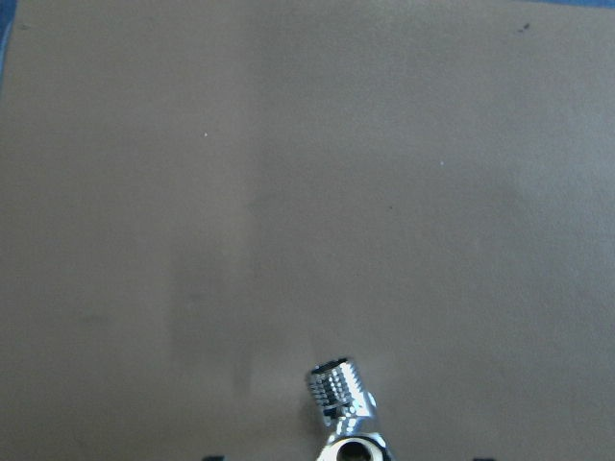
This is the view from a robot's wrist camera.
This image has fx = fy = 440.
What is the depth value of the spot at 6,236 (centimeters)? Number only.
20.8
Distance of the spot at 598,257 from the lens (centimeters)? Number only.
18.8
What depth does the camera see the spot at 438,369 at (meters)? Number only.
0.191
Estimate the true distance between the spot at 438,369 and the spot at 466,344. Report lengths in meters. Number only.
0.016
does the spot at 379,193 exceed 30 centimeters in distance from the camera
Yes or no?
No
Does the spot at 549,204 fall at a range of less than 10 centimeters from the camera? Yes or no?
No
